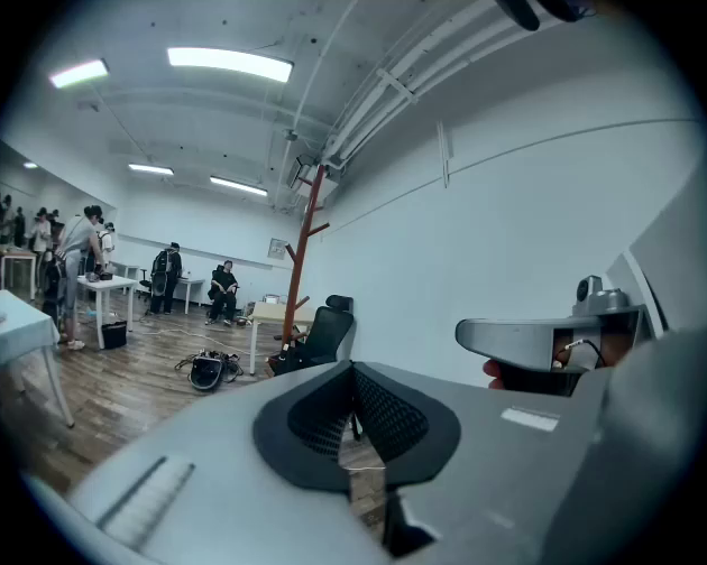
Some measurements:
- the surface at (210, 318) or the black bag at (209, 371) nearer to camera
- the black bag at (209, 371)
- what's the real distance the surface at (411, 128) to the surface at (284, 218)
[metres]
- 4.11 m
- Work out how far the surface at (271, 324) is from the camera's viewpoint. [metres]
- 3.74 m
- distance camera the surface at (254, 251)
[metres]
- 4.21 m
